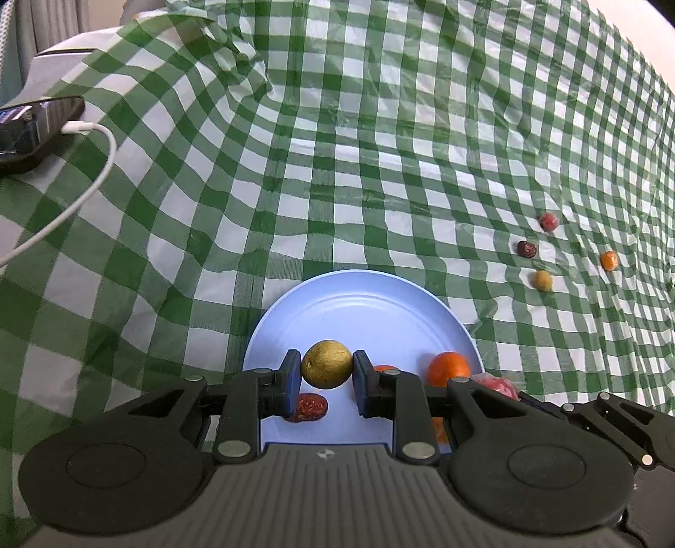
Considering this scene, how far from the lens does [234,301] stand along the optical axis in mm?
254

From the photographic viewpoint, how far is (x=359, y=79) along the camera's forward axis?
0.406 meters

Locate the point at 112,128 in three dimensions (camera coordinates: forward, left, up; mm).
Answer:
(178, 165, 117)

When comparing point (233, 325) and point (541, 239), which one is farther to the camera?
point (541, 239)

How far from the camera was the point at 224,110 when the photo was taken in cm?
33.3

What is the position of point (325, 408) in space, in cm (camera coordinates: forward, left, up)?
(21.2, 0.1, -9.1)

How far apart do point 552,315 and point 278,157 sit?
1.327 feet

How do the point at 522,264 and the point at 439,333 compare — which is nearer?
the point at 439,333

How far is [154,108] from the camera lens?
220 mm

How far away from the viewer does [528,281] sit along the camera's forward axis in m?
0.345

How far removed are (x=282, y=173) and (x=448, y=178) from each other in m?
0.243

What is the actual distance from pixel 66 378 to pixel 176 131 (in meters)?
0.238

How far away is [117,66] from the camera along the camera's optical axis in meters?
0.191

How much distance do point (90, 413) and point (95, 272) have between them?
84 millimetres

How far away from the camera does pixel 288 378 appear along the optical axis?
0.347ft

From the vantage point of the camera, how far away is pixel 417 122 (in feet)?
1.440

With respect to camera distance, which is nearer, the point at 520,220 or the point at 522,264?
the point at 522,264

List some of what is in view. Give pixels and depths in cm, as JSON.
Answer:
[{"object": "yellow-green fruit", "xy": [326, 363], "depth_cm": 13.9}]
